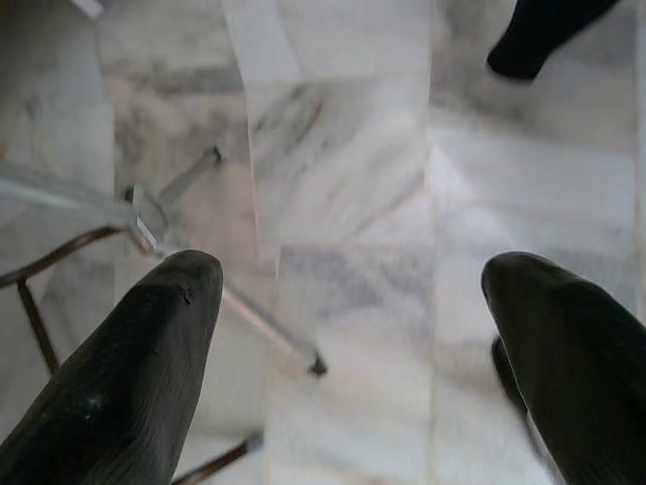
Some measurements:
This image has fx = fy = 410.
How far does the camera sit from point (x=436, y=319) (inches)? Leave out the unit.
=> 25.2
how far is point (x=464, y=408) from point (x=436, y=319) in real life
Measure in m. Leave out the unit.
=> 0.134
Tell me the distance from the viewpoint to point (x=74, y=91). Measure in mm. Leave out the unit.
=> 899
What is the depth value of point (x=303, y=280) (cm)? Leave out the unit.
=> 70.2
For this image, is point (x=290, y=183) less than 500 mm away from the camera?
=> no
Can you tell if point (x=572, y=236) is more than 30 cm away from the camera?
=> yes
